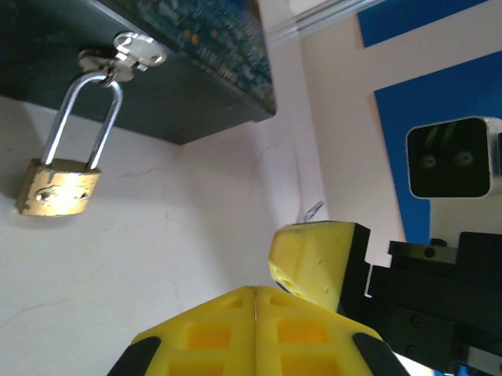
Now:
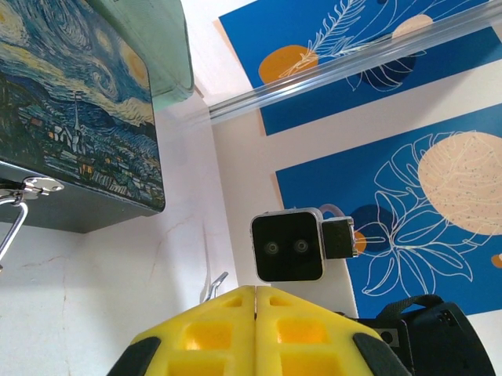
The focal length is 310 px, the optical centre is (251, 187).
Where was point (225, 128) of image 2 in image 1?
[315, 42]
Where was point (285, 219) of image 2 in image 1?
moved
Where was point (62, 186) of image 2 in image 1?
[163, 56]
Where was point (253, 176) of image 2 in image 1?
[346, 98]
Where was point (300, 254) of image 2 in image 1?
moved
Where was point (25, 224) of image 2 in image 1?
[118, 125]
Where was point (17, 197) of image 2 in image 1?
[108, 73]
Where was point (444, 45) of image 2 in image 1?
out of view
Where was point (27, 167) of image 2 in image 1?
[117, 12]
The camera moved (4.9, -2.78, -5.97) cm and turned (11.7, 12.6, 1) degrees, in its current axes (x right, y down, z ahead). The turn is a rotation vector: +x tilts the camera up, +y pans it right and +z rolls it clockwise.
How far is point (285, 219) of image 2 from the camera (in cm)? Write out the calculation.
In image 1: it moved, so can't triangulate
Depth ≈ 18.4 cm
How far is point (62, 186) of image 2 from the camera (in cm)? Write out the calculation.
In image 1: (163, 56)
Lens distortion: small
Without the rotation = (163, 56) rotated by (-11.7, -12.6, -1) degrees = (90, 120)
Disparity in y = 120 − 186 = -66 px
Pixels from centre = 120 − 187 = -67 px
Depth = (focal length × move down − pixels from centre × move ahead) / disparity = (310 × (-2.78) − (-67) × (-5.97)) / (-66) = (-861.8 − 399.99) / (-66) = -1261.79 / (-66) = 19.1 cm
